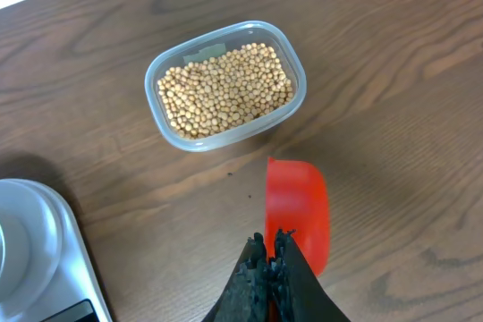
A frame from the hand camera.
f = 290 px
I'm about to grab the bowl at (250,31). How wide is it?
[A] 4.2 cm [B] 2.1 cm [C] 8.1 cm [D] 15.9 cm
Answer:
D
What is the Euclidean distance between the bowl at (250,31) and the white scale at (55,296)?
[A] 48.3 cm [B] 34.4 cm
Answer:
B
